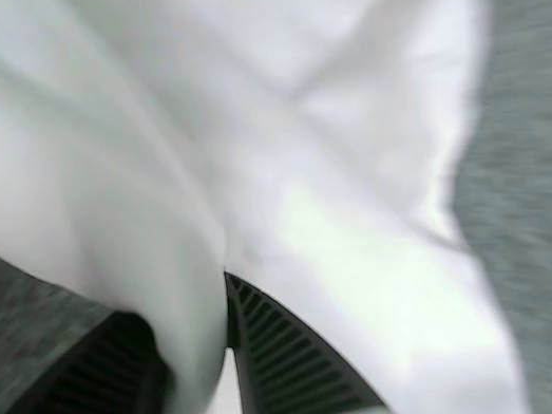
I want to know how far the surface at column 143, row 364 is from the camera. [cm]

9.5 cm.

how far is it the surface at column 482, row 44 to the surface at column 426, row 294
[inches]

4.5 in.

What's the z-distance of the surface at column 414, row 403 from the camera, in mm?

172 mm.

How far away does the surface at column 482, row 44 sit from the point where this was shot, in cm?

21.3 cm.

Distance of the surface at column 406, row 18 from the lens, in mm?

189 mm.

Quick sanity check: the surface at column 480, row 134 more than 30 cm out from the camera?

No.

